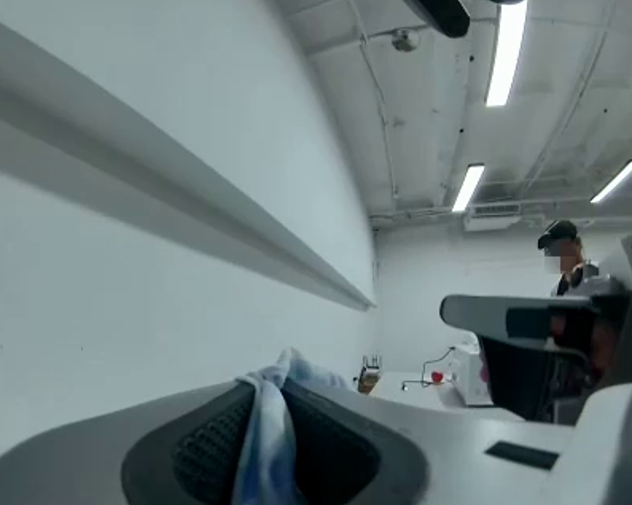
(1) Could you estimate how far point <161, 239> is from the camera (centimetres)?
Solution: Maybe 52.0 cm.
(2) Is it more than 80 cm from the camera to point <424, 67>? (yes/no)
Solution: Yes.
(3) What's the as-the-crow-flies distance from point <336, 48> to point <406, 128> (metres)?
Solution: They're about 1.236 m apart.
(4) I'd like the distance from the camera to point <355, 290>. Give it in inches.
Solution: Roughly 98.4 in.
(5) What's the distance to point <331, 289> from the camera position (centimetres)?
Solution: 209.3 cm or so.
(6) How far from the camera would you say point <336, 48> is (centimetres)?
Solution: It's roughly 156.8 cm from the lens.
